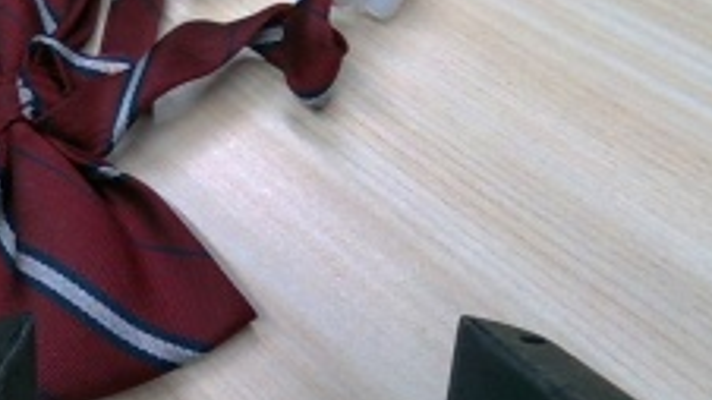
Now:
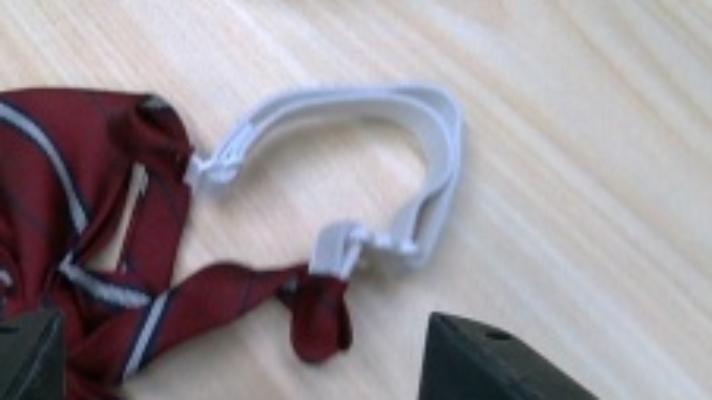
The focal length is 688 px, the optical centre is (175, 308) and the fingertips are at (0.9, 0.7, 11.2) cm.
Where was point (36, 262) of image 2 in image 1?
[9, 41]
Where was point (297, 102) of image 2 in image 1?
out of view
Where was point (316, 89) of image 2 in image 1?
out of view
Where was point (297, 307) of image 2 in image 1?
[285, 45]
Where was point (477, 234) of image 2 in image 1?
out of view
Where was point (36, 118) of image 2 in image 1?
out of view
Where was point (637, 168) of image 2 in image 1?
out of view
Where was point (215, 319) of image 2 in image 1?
[200, 68]
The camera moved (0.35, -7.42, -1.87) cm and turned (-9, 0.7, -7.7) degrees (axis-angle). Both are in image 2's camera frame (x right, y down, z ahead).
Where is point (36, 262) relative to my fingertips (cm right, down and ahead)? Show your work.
Same point in image 1: (9, 41)
Lens distortion: small
Corrected for the turn = (9, 41) rotated by (9, -0.7, 7.7) degrees = (34, -116)
Disparity in y = -116 − 262 = -378 px
Pixels from centre = -116 − 308 = -424 px
Depth = (focal length × move down − pixels from centre × move ahead) ÷ disparity = (688 × (-7.42) − (-424) × (-1.87)) ÷ (-378) = (-5104.96 − 792.88) ÷ (-378) = -5897.84 ÷ (-378) = 15.6 cm
Right of the camera = (x − centre x) × depth ÷ focal length = (36 − 175) × 15.6 ÷ 688 = -3.2 cm
Down from the camera = (y − centre y) × depth ÷ focal length = (262 − 308) × 15.6 ÷ 688 = -1.0 cm
Offset = (right, down, depth) − fingertips = (-3.2, -1.0, 15.6) − (0.9, 0.7, 11.2) = (-4.1, -1.7, 4.4) cm
Would closing now pinch that exact spot? no
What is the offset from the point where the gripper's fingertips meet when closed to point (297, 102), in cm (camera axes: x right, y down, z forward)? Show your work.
Same point in image 1: out of view, so can't triangulate
Depth by eye ≈ 16.2 cm
Right of the camera = (x − centre x) × depth ÷ focal length = (297 − 175) × 16.2 ÷ 688 = 2.9 cm
Down from the camera = (y − centre y) × depth ÷ focal length = (102 − 308) × 16.2 ÷ 688 = -4.9 cm
Offset = (right, down, depth) − fingertips = (2.9, -4.9, 16.2) − (0.9, 0.7, 11.2) = (2.0, -5.6, 5.0) cm
Would closing now pinch that exact spot? no
